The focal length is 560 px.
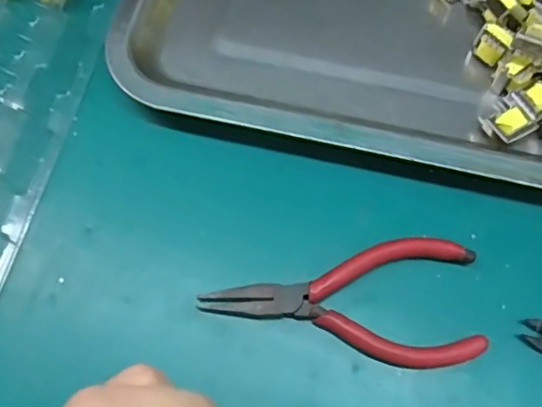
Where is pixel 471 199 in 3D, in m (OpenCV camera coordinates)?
(0.100, -0.002, 0.279)

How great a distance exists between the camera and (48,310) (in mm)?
266

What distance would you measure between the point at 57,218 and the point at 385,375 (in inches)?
6.91

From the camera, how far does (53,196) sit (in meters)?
0.286

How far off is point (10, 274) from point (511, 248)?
24.2 centimetres

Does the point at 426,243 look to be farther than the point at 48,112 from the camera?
No

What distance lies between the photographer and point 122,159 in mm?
291

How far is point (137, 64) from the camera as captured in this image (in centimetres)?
29.2

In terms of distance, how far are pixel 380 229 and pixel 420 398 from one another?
0.078 m

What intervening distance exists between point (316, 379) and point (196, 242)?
8.6 centimetres

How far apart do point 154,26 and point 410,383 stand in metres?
0.222

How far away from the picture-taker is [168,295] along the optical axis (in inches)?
10.53

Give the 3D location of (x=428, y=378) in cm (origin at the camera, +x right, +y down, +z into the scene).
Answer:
(7.0, 7.7, 24.9)

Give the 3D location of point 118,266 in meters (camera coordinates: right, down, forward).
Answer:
(-0.075, 0.031, 0.273)

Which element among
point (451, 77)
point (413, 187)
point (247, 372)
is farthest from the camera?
point (451, 77)

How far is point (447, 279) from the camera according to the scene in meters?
0.267

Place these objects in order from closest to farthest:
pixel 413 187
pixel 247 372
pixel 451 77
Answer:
pixel 247 372 → pixel 413 187 → pixel 451 77

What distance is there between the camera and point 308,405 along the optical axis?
0.803 feet

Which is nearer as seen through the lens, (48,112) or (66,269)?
(66,269)

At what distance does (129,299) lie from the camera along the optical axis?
26.8 cm

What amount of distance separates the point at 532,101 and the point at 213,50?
0.552 ft

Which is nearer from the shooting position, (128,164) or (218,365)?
(218,365)

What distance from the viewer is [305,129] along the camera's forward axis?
26.9 centimetres
